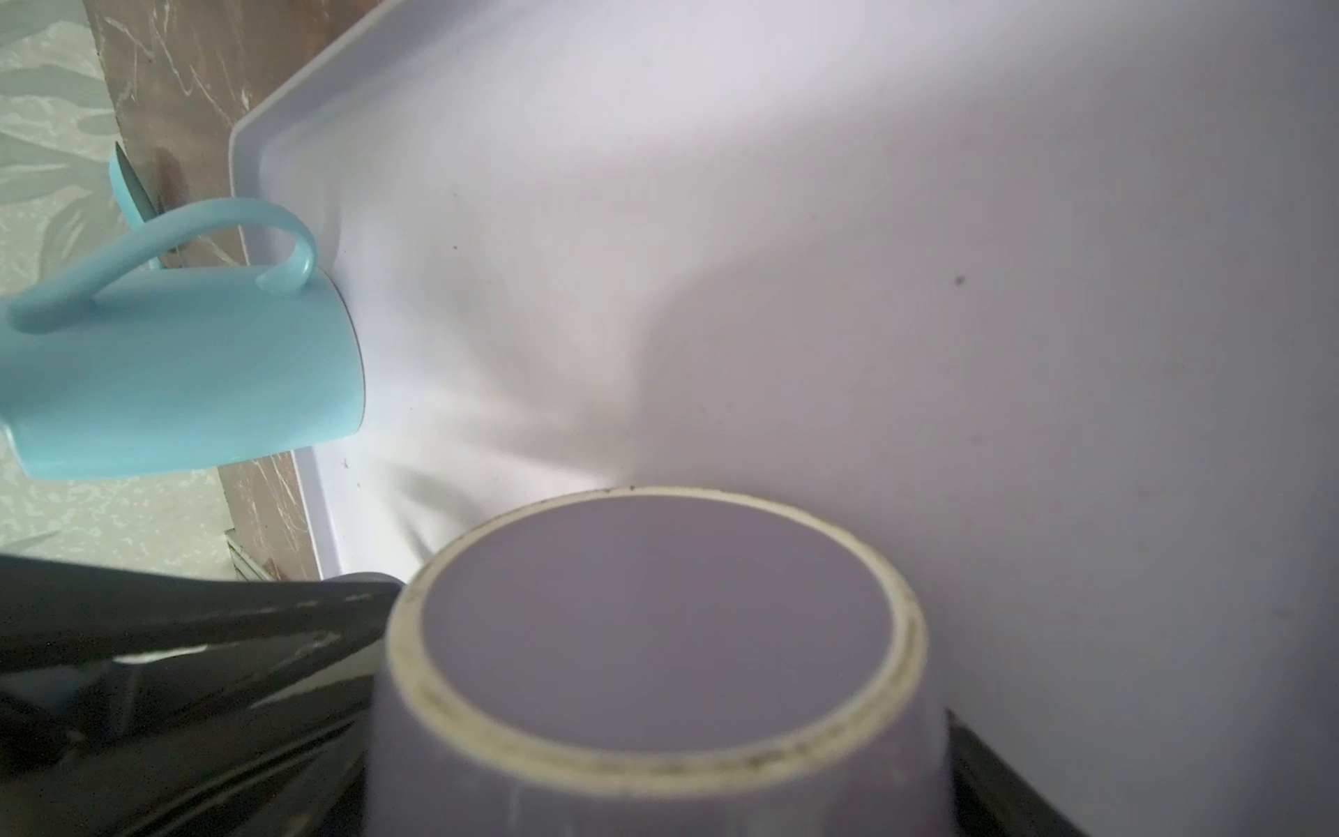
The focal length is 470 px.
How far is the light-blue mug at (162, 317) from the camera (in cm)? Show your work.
True size ≈ 8.9 cm
Opposite edges: (141, 226), (198, 467)
Size in pixels = √((198 − 141)² + (467 − 226)²) = 248 px
Depth = focal length × true size ÷ size in pixels = 470 × 8.9 ÷ 248 = 16.9 cm
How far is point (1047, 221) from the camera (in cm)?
6.6
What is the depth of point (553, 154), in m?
0.119
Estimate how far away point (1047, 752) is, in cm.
8.1
